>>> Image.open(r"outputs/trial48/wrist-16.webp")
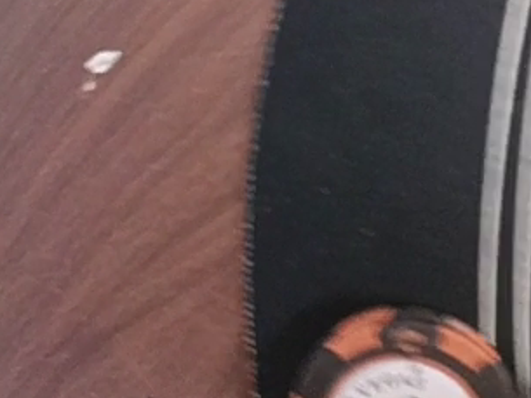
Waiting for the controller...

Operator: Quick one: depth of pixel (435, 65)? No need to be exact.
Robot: approx. 4 inches
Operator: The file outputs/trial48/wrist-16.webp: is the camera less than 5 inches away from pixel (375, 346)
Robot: yes
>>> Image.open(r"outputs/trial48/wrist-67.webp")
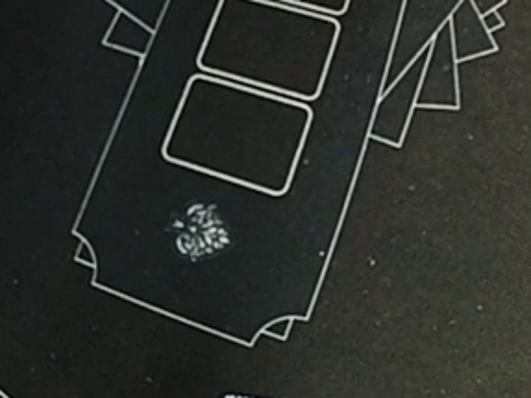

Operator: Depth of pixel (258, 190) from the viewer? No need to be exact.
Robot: approx. 8 inches
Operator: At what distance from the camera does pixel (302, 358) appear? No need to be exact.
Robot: approx. 8 inches
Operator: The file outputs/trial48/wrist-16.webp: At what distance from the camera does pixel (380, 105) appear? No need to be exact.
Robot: approx. 4 inches
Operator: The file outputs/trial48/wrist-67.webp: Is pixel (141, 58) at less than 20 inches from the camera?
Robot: yes
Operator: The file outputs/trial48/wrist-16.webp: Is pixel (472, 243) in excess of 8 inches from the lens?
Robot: no
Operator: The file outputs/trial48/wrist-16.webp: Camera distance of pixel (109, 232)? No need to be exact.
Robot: approx. 5 inches
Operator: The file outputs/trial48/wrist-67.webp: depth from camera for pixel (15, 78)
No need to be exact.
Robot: approx. 9 inches
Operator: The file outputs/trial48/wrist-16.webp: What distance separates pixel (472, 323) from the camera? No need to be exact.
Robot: approx. 4 inches
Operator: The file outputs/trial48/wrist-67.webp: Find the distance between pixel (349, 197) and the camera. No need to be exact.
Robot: approx. 8 inches
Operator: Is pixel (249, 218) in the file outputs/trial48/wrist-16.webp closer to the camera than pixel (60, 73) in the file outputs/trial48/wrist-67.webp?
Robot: yes
